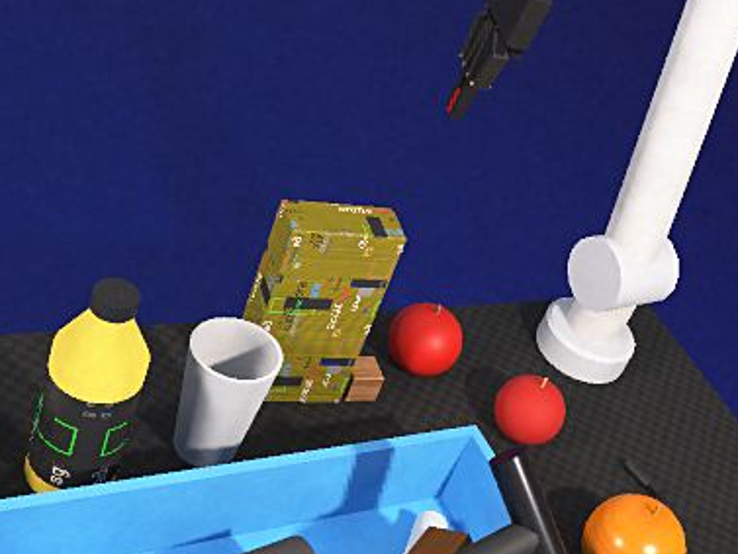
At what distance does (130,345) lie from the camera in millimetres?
889

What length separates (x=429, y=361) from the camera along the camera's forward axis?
3.741 feet

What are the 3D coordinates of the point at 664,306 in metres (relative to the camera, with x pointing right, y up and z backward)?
(0.610, -0.061, -2.702)

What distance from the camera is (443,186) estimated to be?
9.156 ft

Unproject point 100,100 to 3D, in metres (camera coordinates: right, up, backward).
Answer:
(-0.518, 0.343, -2.646)

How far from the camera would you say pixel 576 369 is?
4.023ft

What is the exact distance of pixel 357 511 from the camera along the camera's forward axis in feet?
3.360

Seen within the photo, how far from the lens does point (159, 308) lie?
7.330 feet

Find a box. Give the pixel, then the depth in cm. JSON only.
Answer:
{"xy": [322, 292], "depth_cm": 102.6}

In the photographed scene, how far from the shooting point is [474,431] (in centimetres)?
102.5

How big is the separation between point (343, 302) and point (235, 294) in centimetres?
129.7

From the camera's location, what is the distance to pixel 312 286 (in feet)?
3.342
